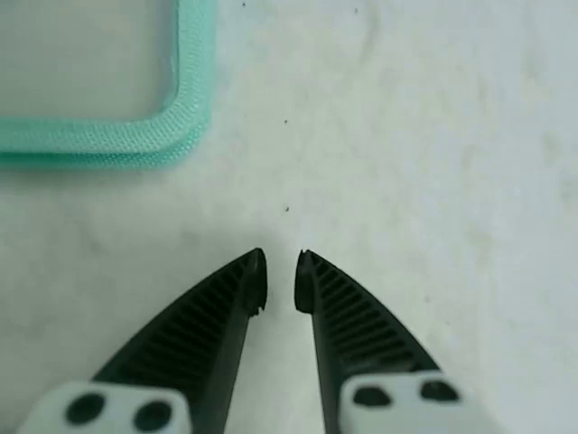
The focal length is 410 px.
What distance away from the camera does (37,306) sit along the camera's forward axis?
0.158 metres

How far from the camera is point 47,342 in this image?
0.516ft

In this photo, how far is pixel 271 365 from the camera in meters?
0.170

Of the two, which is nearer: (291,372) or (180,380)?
(180,380)

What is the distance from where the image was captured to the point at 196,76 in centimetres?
16.6

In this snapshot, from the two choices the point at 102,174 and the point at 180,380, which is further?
the point at 102,174

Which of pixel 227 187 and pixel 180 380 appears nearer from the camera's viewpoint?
pixel 180 380

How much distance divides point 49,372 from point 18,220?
2.36 inches

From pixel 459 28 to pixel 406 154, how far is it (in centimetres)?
7.3

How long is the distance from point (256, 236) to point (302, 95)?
0.224ft

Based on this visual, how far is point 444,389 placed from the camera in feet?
0.268

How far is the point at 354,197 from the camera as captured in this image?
186mm

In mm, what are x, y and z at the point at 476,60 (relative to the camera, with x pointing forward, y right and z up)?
(207, 97, 76)

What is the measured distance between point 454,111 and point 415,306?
0.316ft

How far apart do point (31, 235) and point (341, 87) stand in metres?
0.146

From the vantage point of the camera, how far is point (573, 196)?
206 mm

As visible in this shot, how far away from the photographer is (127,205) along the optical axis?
16.8 cm

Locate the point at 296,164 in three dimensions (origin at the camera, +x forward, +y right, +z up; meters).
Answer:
(0.183, 0.006, 0.021)

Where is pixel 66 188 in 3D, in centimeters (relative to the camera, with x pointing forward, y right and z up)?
(16.5, -8.7, 0.9)

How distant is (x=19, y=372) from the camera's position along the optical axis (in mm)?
155

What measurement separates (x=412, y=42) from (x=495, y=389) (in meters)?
0.167
